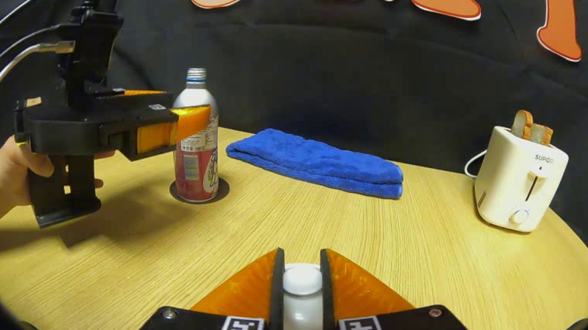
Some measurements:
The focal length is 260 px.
How far into the scene is the folded blue towel seen at x=317, y=160, counting from the camera (centimeters)? Tell me briefly.
Answer:
Somewhere near 47.5 cm.
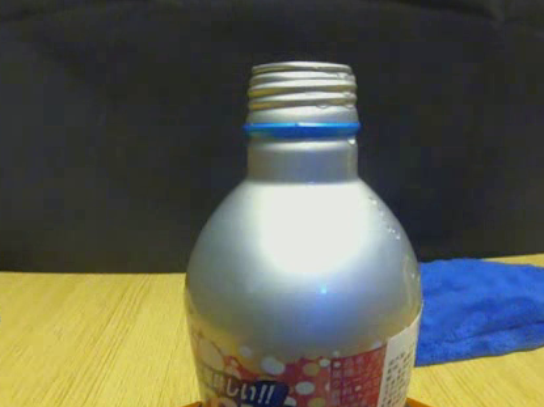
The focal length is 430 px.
How far into the scene is pixel x=171, y=319, counting from the camera (centimeters)? Tell me briefly.
Answer:
Somewhere near 37.2 cm.
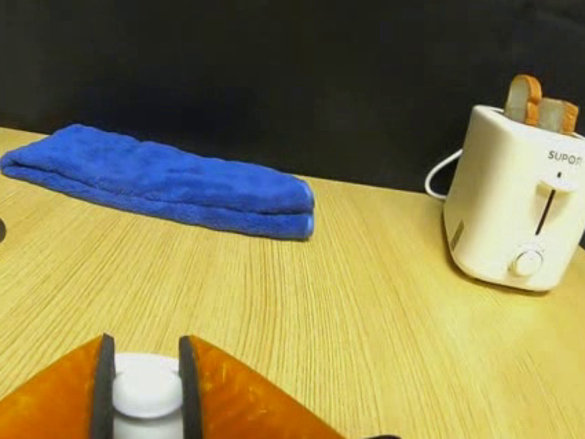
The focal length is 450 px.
How far into the scene is the table seen at x=386, y=335, counting from the camera (centimeters)? Tell me briefly.
Answer:
Somewhere near 31.4 cm.
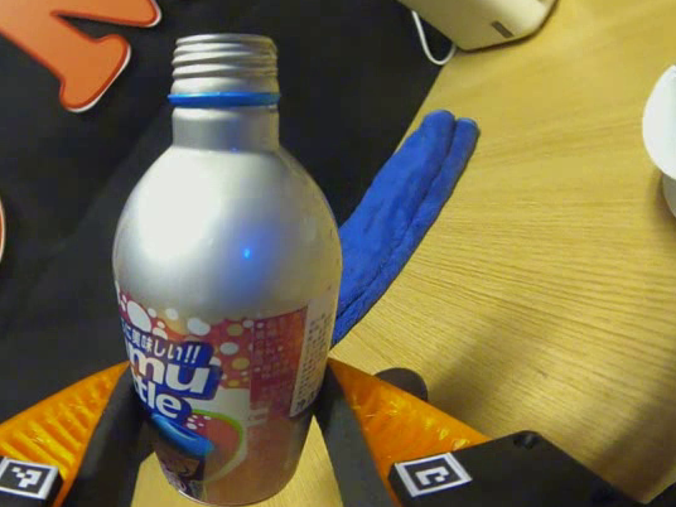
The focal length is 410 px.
How far into the scene is pixel x=430, y=58, counting from the camera (centimeters)? Tell me briefly.
Answer:
Somewhere near 51.8 cm.
